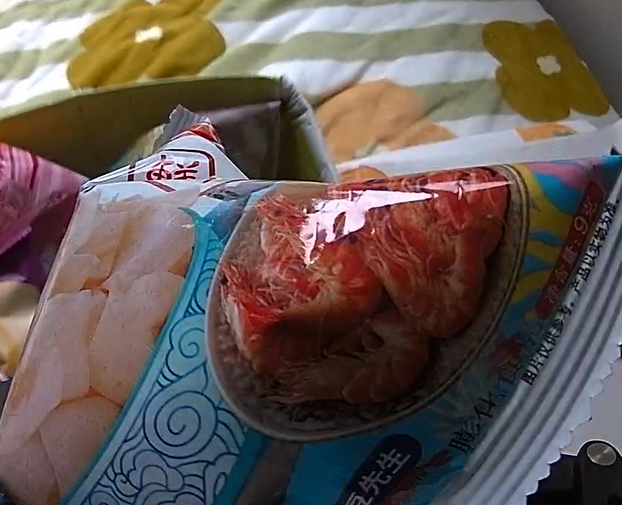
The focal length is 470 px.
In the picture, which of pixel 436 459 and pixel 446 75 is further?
pixel 446 75

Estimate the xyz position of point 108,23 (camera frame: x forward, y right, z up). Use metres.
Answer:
(0.772, -0.379, 0.448)

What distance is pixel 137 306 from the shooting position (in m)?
0.070

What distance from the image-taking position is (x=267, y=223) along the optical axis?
2.76 inches

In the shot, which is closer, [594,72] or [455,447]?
[455,447]

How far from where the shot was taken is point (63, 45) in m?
0.738

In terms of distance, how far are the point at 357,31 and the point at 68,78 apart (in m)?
0.549

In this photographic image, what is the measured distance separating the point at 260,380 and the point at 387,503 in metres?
0.030

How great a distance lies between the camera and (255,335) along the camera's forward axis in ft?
0.208

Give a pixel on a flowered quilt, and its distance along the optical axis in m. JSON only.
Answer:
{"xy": [143, 1], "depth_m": 0.805}

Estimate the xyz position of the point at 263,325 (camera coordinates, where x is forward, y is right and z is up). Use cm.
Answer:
(6.3, -0.6, -1.0)

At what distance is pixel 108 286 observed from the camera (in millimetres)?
73

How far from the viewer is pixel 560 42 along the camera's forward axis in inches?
35.63

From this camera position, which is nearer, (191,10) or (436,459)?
(436,459)

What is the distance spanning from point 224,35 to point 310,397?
2.754 ft

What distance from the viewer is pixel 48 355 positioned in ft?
0.234

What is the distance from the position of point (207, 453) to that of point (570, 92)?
100.9 cm

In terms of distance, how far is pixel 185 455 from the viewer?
6.4 cm
